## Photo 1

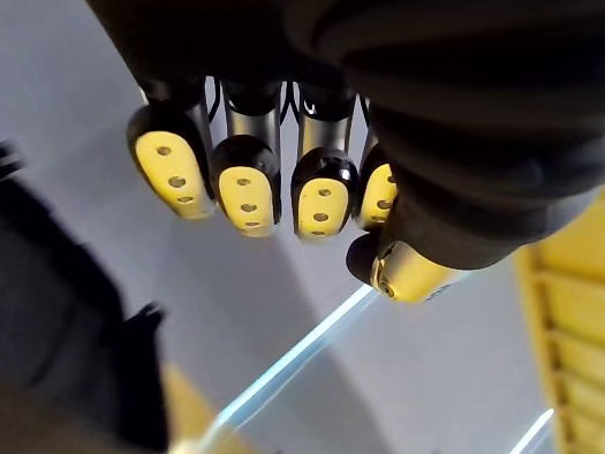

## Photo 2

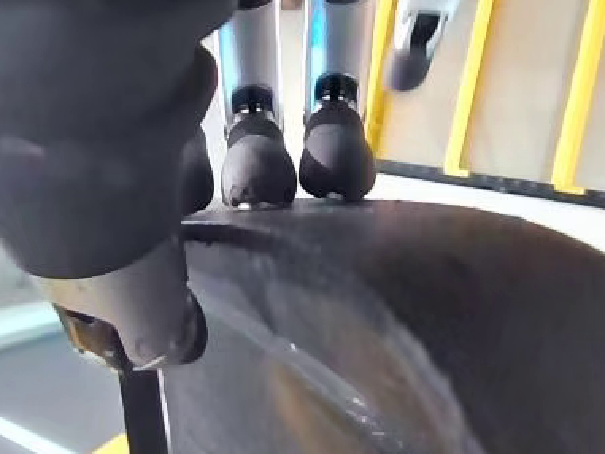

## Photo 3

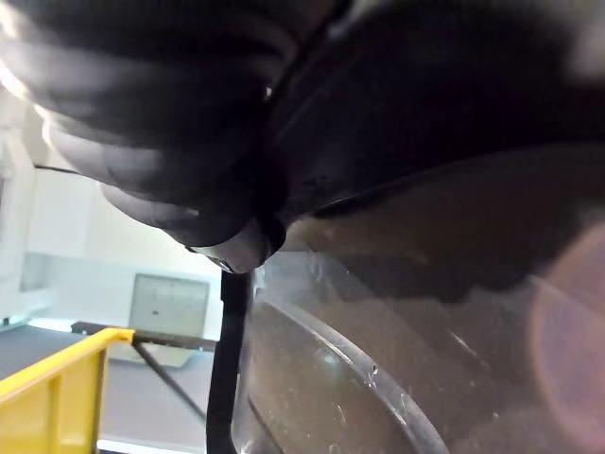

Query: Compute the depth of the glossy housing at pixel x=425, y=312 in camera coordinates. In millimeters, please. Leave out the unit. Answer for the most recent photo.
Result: 70
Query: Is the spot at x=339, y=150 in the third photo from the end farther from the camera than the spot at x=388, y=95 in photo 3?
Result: yes
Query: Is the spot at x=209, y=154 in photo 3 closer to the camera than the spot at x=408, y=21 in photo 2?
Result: yes
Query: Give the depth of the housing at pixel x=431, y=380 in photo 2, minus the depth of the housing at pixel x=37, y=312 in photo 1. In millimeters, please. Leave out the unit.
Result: -57
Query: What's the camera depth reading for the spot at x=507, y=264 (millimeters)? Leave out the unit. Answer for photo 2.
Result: 92
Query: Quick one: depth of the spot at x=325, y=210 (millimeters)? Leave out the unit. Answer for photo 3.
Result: 84
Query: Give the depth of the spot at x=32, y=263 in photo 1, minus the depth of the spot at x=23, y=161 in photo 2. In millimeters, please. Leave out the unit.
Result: 78
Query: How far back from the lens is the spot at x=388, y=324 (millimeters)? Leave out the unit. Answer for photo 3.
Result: 75
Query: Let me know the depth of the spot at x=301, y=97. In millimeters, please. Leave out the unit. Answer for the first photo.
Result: 119
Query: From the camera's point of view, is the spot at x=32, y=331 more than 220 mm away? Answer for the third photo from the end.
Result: no
